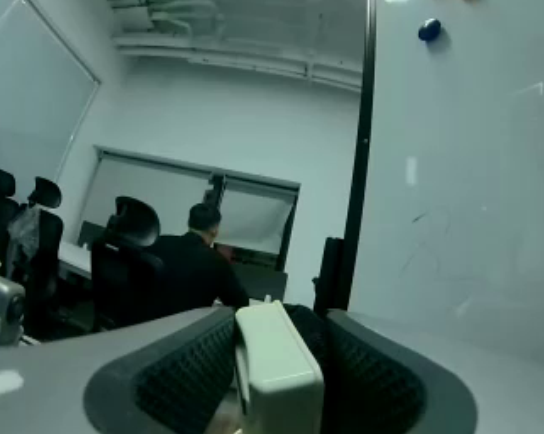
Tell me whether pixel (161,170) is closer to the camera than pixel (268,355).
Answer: no
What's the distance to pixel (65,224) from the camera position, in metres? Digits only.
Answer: 2.16
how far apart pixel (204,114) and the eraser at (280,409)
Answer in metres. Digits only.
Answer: 2.56
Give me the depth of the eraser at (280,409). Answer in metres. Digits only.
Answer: 0.07
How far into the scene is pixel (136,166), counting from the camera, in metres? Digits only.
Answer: 2.39
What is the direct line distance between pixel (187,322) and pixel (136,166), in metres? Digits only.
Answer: 2.72
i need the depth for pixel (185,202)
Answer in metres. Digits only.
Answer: 2.33
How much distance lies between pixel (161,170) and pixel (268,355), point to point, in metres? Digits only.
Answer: 2.58
